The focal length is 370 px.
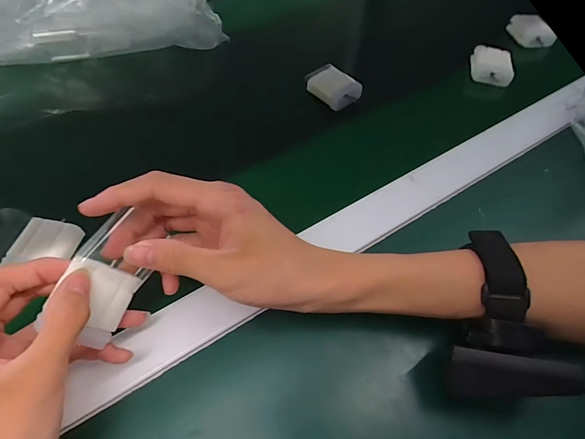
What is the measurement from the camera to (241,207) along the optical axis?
0.218 m

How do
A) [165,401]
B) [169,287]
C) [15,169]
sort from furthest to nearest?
[15,169], [165,401], [169,287]

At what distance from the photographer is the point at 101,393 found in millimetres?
241

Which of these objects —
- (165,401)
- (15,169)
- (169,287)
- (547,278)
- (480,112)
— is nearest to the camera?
(169,287)

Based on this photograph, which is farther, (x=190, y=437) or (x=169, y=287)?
(x=190, y=437)

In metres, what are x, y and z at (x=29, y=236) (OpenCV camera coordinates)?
(-0.209, 0.013, 0.291)

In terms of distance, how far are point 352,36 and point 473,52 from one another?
0.265 metres

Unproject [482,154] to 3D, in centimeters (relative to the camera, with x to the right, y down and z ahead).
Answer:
(18.4, -6.3, 35.5)

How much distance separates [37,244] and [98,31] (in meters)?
0.287

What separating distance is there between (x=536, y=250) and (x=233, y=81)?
0.569 meters

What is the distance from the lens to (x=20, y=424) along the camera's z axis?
174mm

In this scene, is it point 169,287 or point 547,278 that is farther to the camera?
point 547,278

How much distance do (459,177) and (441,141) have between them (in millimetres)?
46

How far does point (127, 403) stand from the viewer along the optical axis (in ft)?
1.383

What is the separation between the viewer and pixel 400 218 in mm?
340

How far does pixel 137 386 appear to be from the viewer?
245 millimetres

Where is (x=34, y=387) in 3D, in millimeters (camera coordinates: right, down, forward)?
(-127, 83, 180)

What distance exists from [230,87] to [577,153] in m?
0.550

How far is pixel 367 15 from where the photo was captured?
0.635 metres

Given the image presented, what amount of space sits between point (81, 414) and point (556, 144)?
453mm

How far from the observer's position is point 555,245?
0.284 meters

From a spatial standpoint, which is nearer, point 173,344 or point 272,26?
point 173,344

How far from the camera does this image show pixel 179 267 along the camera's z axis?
226 mm
